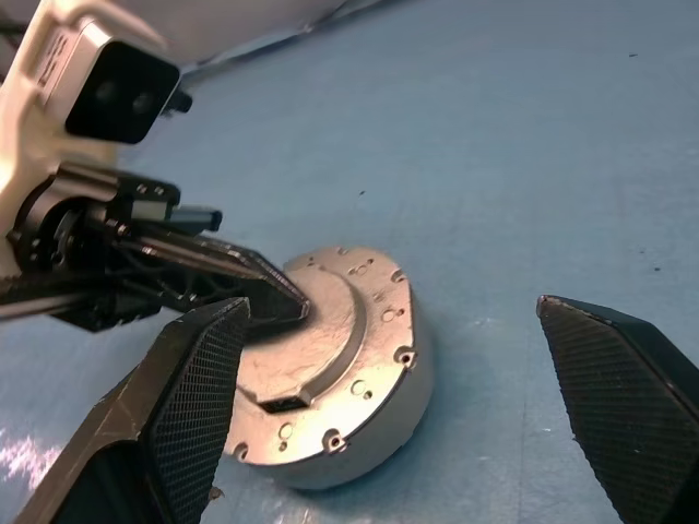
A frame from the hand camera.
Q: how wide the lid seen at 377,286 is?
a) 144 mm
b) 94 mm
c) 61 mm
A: c)
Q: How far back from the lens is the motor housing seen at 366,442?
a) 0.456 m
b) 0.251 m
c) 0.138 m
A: c)
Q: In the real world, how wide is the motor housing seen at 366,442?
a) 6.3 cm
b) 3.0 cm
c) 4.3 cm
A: a)
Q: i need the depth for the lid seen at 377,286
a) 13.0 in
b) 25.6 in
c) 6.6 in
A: c)
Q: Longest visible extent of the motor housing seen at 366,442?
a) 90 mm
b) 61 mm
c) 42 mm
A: a)
